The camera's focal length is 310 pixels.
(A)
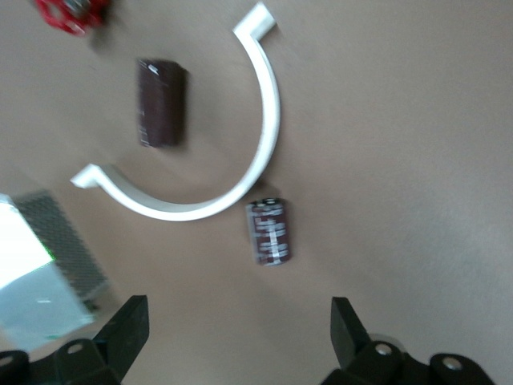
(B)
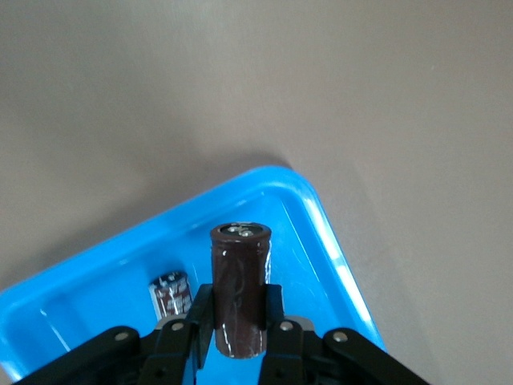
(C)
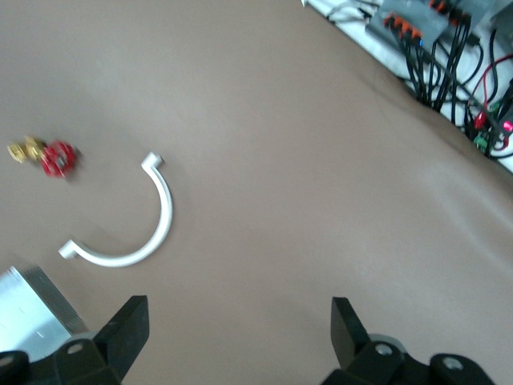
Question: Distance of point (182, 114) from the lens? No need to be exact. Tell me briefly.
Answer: 46 cm.

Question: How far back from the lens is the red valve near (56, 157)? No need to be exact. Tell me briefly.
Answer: Roughly 42 cm.

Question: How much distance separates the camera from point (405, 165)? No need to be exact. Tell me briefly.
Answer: The depth is 47 cm.

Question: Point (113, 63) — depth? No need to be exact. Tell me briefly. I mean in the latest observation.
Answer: Its depth is about 46 cm.

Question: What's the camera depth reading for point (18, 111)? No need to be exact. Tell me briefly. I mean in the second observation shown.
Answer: I'd estimate 22 cm.

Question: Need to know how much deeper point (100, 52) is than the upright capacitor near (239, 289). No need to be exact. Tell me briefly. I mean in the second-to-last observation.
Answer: Close to 8 cm.

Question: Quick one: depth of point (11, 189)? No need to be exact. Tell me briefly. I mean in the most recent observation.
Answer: Its depth is about 46 cm.

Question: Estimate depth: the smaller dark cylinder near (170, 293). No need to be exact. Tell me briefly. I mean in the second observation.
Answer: I'd say 23 cm.

